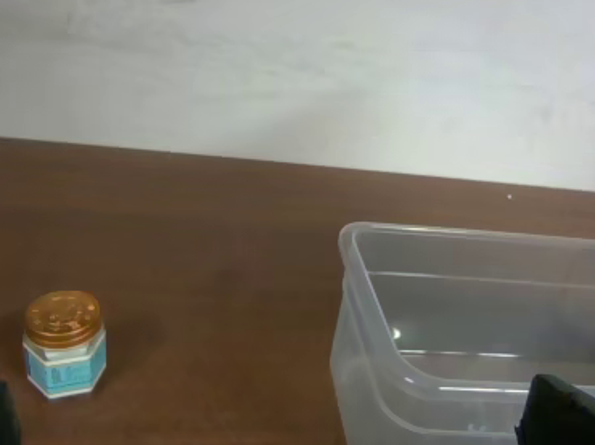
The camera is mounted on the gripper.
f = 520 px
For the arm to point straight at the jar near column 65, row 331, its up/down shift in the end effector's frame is 101 millimetres down.
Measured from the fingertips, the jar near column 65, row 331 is 212 millimetres away.
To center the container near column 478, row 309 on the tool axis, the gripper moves 137 millimetres right and 135 millimetres down.
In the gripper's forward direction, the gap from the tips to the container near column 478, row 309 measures 218 millimetres.
